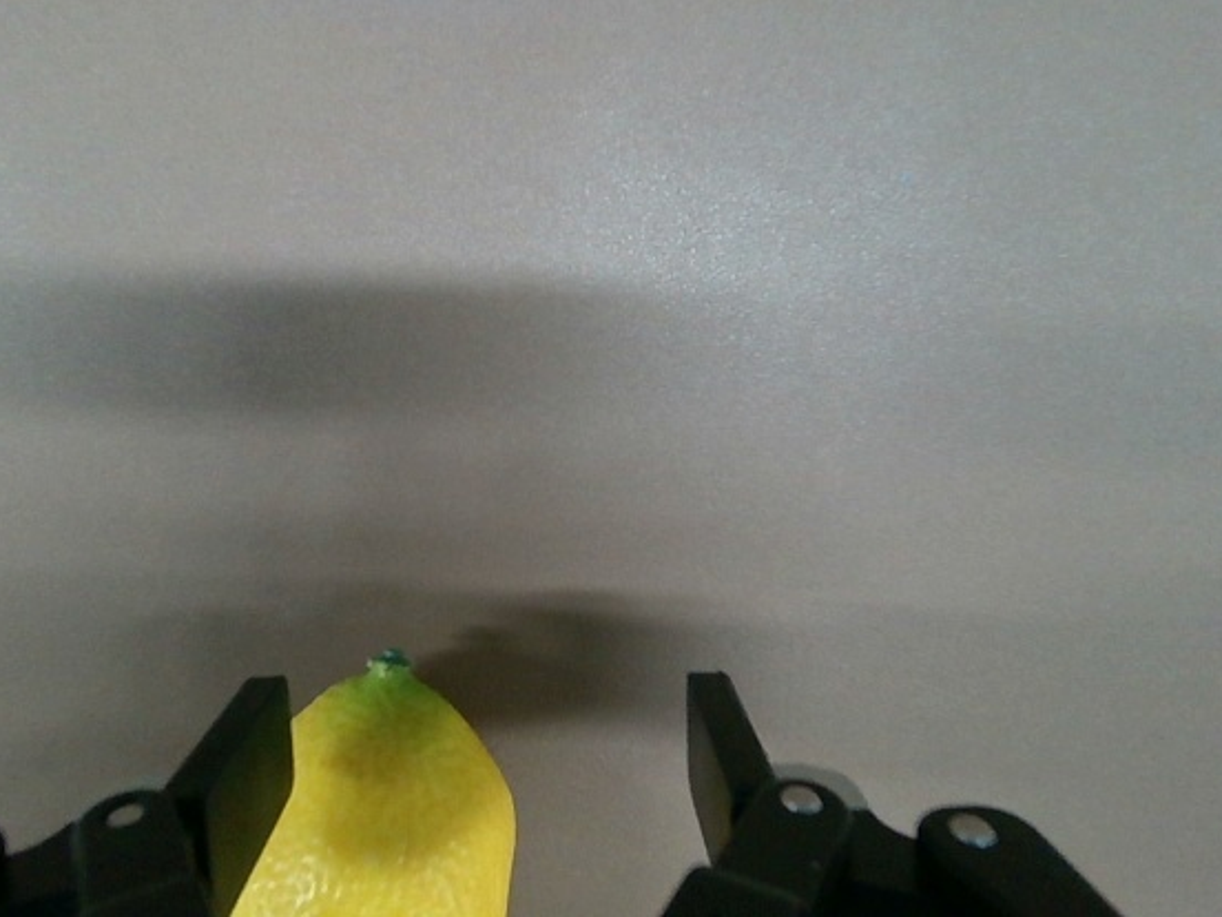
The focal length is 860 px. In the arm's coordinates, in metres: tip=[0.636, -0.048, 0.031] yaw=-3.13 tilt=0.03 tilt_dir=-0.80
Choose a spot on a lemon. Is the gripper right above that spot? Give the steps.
Lemon: at (395, 827)
Where the gripper would land: (500, 632)
Gap right in the picture: about -0.016 m
Gap up in the picture: about -0.016 m
Picture right, in the arm's axes = (cos(yaw), sin(yaw)) = (cos(-3.13), sin(-3.13)) = (-1.000, -0.012)
Picture up, in the arm's axes = (-sin(yaw), cos(yaw)) = (0.012, -1.000)
Move = gap right * picture right + gap up * picture up = -0.016 * (-1.000, -0.012) + (-0.016) * (0.012, -1.000) = (0.016, 0.016) m
Goal = tip + move = (0.636, -0.048) + (0.016, 0.016) = (0.652, -0.032) m
Distance to move = sqrt(0.016^2 + 0.016^2) = 0.023 m
Lined up (within 0.02 m)? 0.023 >= 0.02, so no
